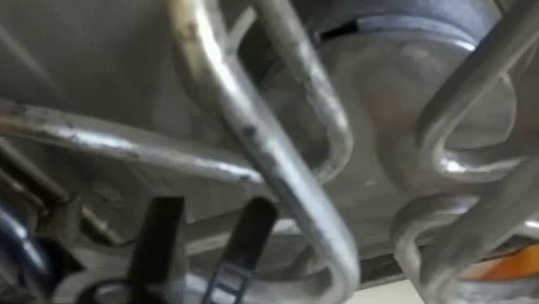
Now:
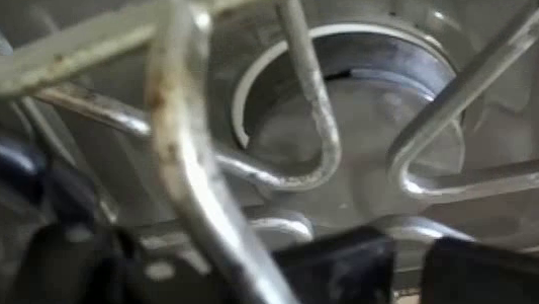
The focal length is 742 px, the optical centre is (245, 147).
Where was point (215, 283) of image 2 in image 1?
on the gripper
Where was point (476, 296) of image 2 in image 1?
moved
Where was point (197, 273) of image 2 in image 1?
on the gripper
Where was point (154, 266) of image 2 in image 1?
on the gripper
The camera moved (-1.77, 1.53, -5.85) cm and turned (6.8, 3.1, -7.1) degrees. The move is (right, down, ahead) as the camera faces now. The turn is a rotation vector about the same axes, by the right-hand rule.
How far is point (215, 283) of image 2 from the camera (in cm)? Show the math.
Match in image 1: it moves with the camera, so can't triangulate
Estimated depth ≈ 11.7 cm
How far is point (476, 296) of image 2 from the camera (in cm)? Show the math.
Match in image 1: it moved, so can't triangulate
Estimated depth ≈ 14.0 cm
